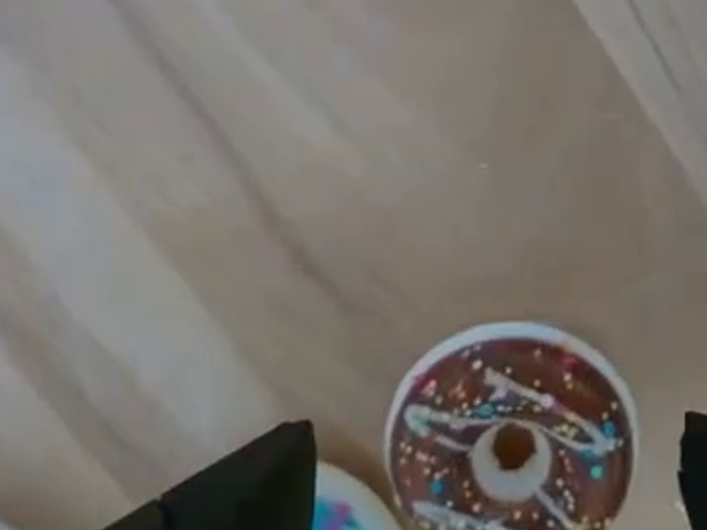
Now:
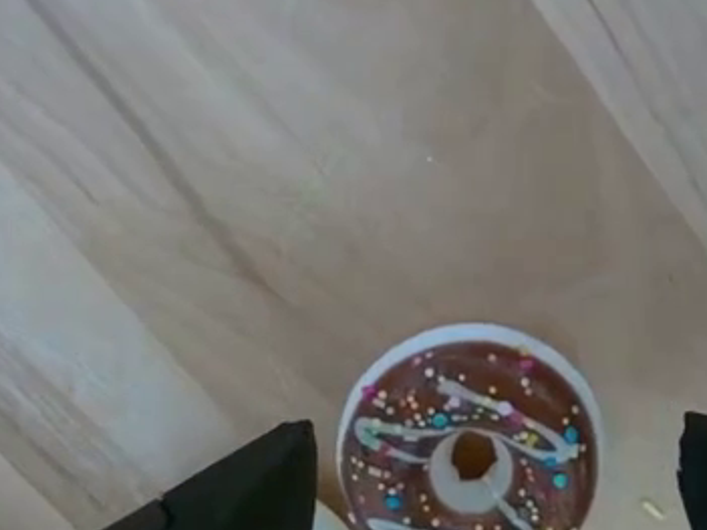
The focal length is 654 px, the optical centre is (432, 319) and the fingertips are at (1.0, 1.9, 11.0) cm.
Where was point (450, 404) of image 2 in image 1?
[496, 395]
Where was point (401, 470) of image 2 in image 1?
[447, 456]
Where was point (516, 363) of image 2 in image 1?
[560, 360]
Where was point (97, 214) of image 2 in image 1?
[169, 209]
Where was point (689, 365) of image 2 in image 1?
out of view
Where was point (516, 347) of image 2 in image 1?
[559, 345]
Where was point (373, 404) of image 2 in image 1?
[423, 392]
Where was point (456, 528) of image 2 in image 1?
[496, 514]
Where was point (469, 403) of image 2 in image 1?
[514, 395]
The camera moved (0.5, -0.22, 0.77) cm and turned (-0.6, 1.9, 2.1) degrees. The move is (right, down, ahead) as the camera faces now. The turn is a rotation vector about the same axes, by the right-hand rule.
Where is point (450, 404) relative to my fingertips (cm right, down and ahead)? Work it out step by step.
Same point in image 1: (496, 395)
Lens distortion: small
Corrected for the turn = (496, 395) rotated by (0.6, -1.9, -2.1) degrees = (477, 386)
Parallax in x = 477 - 450 = 27 px
Pixels from centre = 477 - 432 = 45 px
Depth = (focal length * move right - pixels from centre * move ahead) / parallax = (654 * 0.5 - 45 * 0.77) / 27 = (327 - 34.65) / 27 = 292.35 / 27 = 10.8 cm
Right of the camera = (x - centre x) * depth / focal length = (450 - 432) * 10.8 / 654 = 0.3 cm
Down from the camera = (y - centre y) * depth / focal length = (404 - 319) * 10.8 / 654 = 1.4 cm
From the fingertips = (right, down, depth) - fingertips = (0.3, 1.4, 10.8) - (1.0, 1.9, 11.0) = (-0.7, -0.5, -0.2) cm
Between the fingers? yes
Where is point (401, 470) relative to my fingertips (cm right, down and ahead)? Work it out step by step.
Same point in image 1: (447, 456)
Lens distortion: small
Corrected for the turn = (447, 456) rotated by (0.6, -1.9, -2.1) degrees = (430, 449)
Parallax in x = 430 - 401 = 29 px
Pixels from centre = 430 - 432 = -2 px
Depth = (focal length * move right - pixels from centre * move ahead) / parallax = (654 * 0.5 - (-2) * 0.77) / 29 = (327 - (-1.54)) / 29 = 328.54 / 29 = 11.3 cm
Right of the camera = (x - centre x) * depth / focal length = (401 - 432) * 11.3 / 654 = -0.5 cm
Down from the camera = (y - centre y) * depth / focal length = (470 - 319) * 11.3 / 654 = 2.6 cm
From the fingertips = (right, down, depth) - fingertips = (-0.5, 2.6, 11.3) - (1.0, 1.9, 11.0) = (-1.5, 0.7, 0.3) cm
Between the fingers? yes
